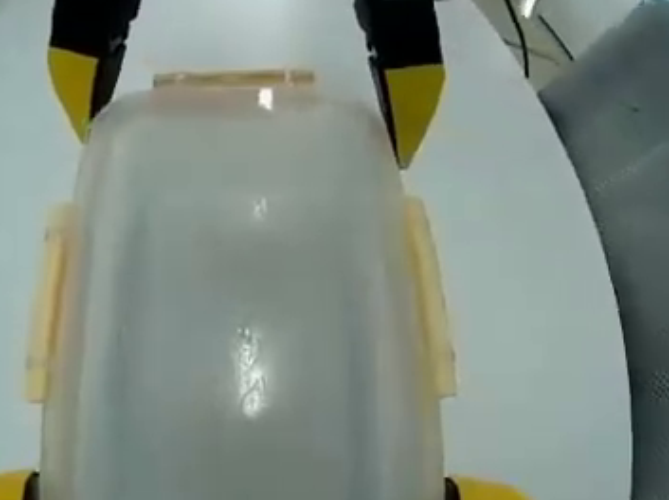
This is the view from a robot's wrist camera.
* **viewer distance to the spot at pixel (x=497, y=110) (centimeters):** 27.9
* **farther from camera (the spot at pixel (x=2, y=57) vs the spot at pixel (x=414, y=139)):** spot at pixel (x=2, y=57)
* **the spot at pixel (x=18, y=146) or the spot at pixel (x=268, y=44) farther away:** spot at pixel (x=268, y=44)
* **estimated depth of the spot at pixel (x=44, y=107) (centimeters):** 21.5
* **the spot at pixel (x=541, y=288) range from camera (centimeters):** 21.3
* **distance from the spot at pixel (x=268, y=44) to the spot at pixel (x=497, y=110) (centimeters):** 17.8
